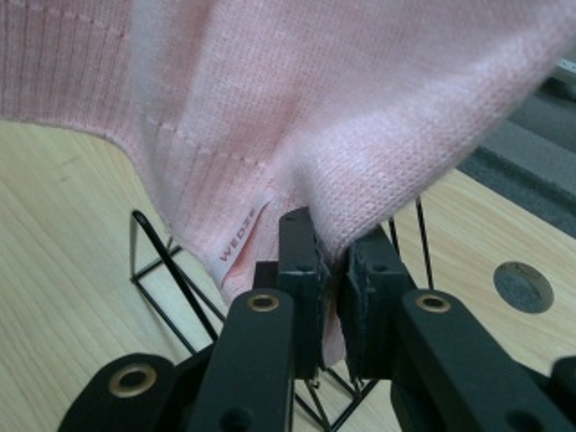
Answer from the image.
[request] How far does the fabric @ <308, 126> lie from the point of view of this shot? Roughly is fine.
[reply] I'd estimate 126mm.
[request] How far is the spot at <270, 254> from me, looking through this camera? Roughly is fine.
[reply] 142mm from the camera.
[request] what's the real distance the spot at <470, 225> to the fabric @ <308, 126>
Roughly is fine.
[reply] I'd say 299mm.
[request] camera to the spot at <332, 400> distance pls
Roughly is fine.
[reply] That's 272mm.
